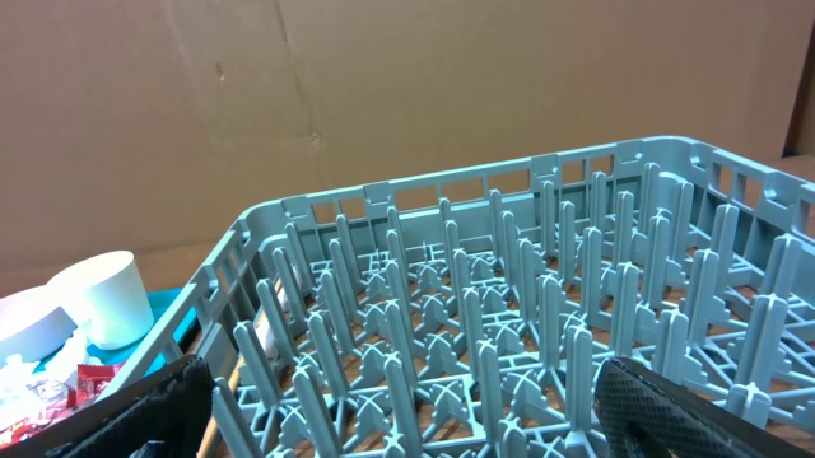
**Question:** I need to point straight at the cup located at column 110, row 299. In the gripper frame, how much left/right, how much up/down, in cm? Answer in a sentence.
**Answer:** The sideways and vertical offset from the gripper's axis to the cup located at column 110, row 299 is 28.6 centimetres to the left and 15.7 centimetres down.

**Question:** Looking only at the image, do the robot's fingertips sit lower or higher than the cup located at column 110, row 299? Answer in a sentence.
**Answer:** In the image, the robot's fingertips appear lower than the cup located at column 110, row 299.

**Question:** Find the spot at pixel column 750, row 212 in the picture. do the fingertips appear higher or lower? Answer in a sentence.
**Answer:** The fingertips are lower in the picture.

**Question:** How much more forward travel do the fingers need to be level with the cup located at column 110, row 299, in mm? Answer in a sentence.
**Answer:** The approach-axis offset between the TCP and the cup located at column 110, row 299 is 257 millimetres.

